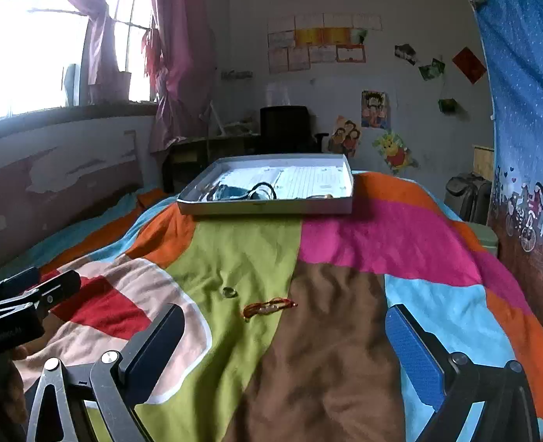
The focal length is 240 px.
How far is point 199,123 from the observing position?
170.2cm

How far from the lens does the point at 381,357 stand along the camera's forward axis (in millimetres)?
188

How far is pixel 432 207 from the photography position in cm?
40.3

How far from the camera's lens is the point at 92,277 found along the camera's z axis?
34.6 centimetres

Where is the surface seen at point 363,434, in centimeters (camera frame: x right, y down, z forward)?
(7.0, 16.6, 12.0)

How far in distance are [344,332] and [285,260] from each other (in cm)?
16.5

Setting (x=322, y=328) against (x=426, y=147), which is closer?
(x=322, y=328)

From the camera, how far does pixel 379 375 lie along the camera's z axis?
16.8cm

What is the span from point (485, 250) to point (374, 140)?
1.880 metres

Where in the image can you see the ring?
[229, 293]

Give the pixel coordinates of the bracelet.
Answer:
(269, 308)

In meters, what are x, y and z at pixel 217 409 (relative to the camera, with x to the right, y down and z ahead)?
(-0.051, 0.163, 0.159)

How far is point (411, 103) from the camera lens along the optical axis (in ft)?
5.748

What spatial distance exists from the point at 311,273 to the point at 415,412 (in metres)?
0.242

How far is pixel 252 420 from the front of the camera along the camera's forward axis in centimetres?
15.0

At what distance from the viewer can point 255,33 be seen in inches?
76.45

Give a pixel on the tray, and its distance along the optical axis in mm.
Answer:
(265, 207), 420 mm

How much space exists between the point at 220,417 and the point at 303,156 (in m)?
0.579

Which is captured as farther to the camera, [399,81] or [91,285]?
[399,81]

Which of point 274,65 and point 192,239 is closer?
point 192,239
